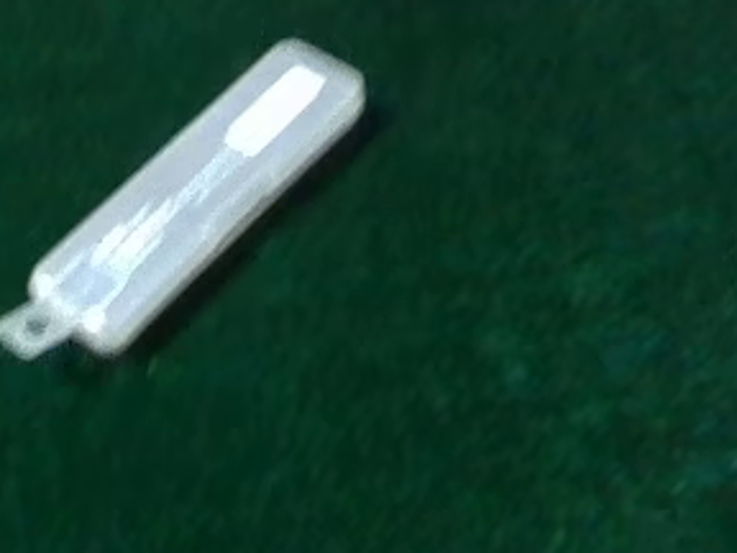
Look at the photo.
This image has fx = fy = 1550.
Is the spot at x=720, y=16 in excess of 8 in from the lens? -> yes
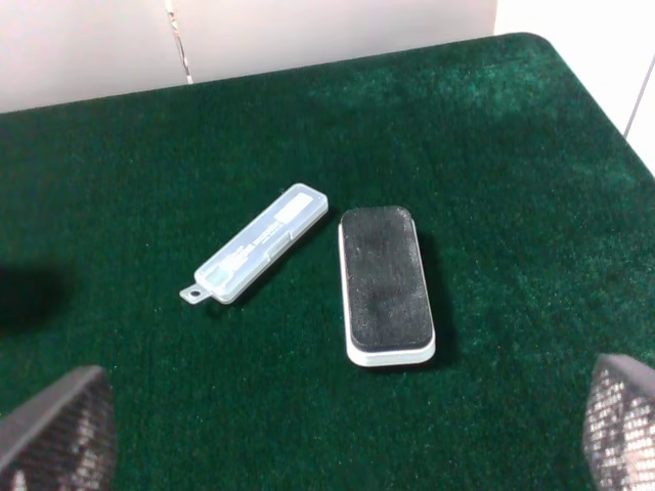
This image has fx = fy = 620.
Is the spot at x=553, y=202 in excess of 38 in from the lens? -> no
